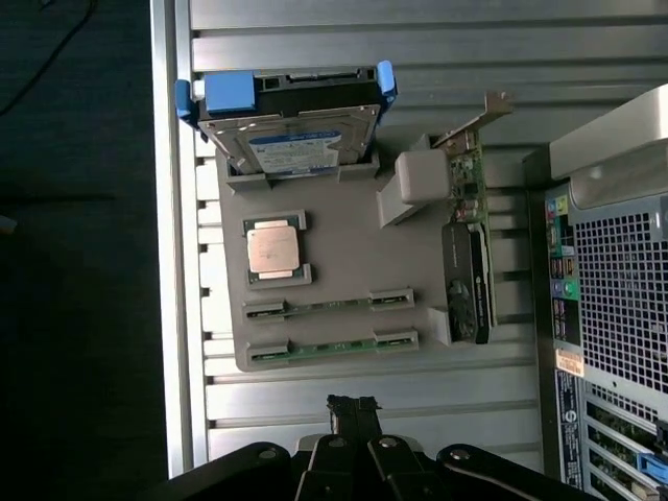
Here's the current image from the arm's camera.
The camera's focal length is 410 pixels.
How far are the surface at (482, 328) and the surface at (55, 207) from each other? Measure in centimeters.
Roughly 130.6 cm in a straight line.
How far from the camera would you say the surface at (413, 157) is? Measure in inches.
It's roughly 9.2 in from the lens.
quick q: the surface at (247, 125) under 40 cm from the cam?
yes
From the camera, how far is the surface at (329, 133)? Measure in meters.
That's 0.256 m.
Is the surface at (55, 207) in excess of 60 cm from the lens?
yes
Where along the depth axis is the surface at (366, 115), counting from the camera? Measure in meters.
Close to 0.238 m.
